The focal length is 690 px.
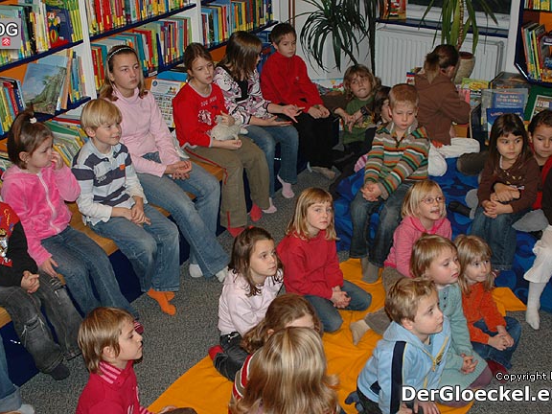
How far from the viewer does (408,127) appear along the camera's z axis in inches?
153

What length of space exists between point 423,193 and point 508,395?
1020 mm

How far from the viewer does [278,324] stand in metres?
2.58

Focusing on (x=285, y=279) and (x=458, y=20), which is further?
(x=458, y=20)

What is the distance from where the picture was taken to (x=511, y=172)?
3.73m

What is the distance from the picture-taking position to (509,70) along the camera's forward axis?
5.22 metres

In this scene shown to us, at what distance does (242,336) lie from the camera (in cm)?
312

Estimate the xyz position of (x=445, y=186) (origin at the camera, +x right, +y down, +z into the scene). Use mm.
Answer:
(1022, -125, 4183)

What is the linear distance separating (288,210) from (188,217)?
1.03m

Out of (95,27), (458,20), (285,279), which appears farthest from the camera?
(458,20)

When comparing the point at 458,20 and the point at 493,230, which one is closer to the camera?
the point at 493,230

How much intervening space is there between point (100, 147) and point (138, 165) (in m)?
0.41

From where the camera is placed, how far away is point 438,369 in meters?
2.82

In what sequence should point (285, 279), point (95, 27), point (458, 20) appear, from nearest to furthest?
point (285, 279), point (95, 27), point (458, 20)

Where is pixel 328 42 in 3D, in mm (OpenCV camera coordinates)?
(452, -1422, 5980)

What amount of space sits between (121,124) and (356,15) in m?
2.51

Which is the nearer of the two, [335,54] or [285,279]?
[285,279]

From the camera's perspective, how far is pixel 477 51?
5.71 metres

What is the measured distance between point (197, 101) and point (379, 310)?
5.63 feet

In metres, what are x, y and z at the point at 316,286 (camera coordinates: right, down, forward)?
(0.20, 0.39, 3.44)

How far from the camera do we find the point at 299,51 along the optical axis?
6080 mm

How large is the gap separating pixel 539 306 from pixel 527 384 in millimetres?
552

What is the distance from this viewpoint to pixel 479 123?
4772 mm
